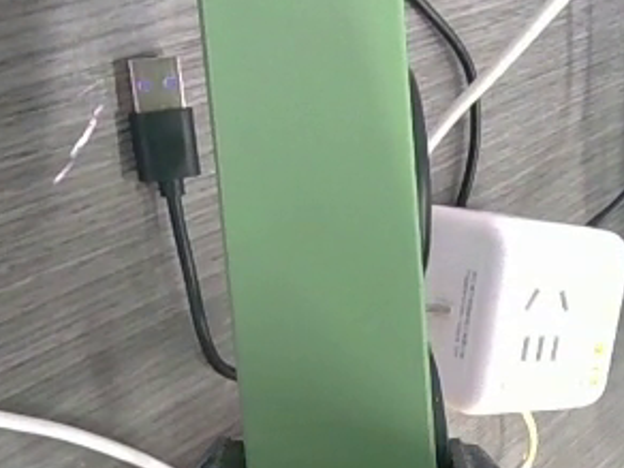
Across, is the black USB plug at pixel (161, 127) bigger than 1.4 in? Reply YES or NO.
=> NO
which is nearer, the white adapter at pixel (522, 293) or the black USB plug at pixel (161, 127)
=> The black USB plug
